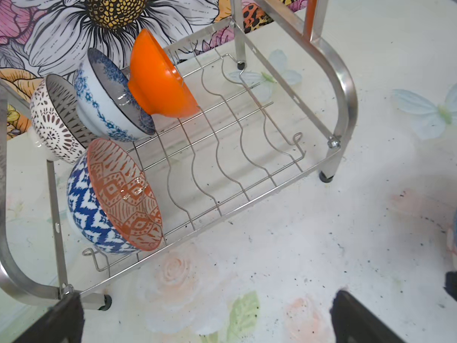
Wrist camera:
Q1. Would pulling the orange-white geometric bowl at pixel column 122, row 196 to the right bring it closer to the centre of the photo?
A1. yes

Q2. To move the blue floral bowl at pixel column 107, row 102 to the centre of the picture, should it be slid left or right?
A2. right

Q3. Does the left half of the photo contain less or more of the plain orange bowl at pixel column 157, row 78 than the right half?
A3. more

